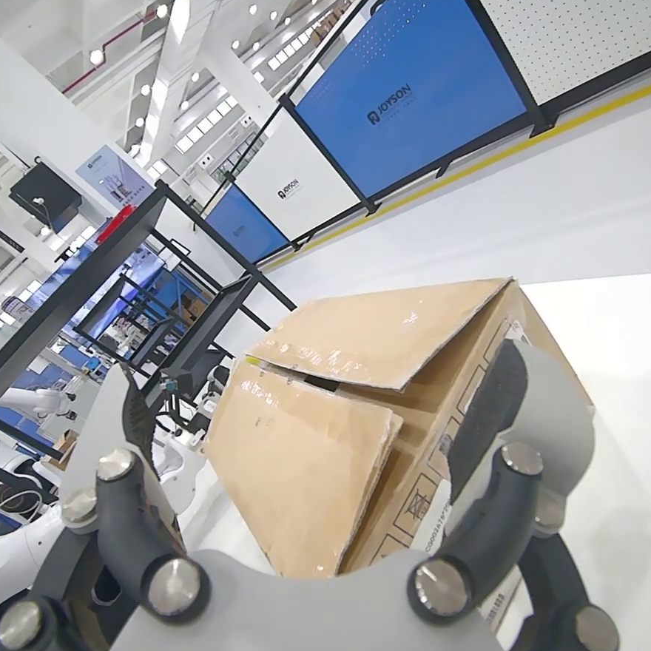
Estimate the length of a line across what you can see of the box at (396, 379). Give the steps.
Real size: about 25.0 cm
Endpoints: (251, 530), (493, 279)
Size in the image = sqrt((493 - 251)^2 + (530 - 279)^2) = 349 px
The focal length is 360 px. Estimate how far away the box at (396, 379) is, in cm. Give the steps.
Distance from the camera = focal length * real size / size in the image = 360 * 25.0 / 349 = 25.8 cm
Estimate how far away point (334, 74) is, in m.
2.387
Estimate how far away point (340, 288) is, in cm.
250.6
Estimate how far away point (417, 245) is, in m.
2.132
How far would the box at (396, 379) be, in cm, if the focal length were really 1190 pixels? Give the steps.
Distance from the camera = focal length * real size / size in the image = 1190 * 25.0 / 349 = 85.2 cm
